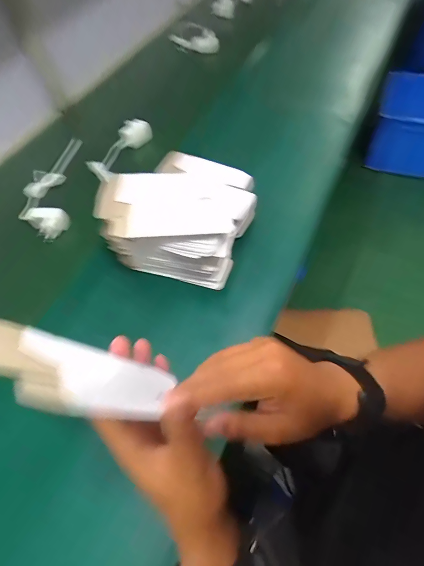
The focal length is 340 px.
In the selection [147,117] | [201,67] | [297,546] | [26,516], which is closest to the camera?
[297,546]

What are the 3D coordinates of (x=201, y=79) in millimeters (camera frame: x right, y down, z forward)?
(-37, -694, 1146)

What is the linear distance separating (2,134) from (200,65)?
65.2cm

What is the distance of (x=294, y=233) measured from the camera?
1353mm

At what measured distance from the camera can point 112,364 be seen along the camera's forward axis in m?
0.295

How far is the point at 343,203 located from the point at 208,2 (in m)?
0.840

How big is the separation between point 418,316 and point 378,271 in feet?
0.814

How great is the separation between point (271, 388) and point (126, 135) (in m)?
0.708

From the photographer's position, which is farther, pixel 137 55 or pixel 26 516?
pixel 137 55

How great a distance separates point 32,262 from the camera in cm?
66.9

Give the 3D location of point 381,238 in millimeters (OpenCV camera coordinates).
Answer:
(604, -160, 1196)

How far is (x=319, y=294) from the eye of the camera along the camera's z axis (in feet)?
4.648

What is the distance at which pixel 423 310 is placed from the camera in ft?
4.314

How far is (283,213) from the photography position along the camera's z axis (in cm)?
129.7

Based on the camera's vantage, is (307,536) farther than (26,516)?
No

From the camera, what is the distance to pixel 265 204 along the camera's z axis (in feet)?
4.224

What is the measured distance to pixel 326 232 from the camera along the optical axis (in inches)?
49.24

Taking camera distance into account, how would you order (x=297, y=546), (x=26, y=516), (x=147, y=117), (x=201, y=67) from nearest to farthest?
1. (x=297, y=546)
2. (x=26, y=516)
3. (x=201, y=67)
4. (x=147, y=117)

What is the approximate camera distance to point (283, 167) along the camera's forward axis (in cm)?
110.2

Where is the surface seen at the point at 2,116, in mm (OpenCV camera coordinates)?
(-527, -419, 846)

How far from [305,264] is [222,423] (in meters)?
1.183

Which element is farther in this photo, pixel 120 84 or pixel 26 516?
pixel 120 84

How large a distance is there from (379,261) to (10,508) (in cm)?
127.2
